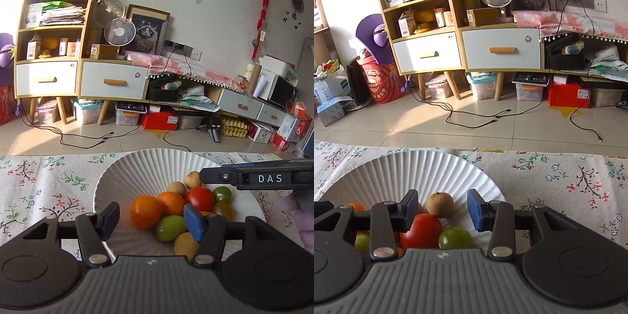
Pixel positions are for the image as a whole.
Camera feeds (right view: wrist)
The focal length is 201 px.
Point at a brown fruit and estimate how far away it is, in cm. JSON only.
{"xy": [440, 204], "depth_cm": 16.7}
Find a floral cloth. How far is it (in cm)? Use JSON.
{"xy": [578, 184], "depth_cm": 18.3}
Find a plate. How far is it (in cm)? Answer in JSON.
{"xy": [416, 171], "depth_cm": 21.7}
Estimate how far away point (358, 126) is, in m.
1.129
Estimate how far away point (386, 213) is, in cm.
8.5
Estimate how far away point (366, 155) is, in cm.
31.0
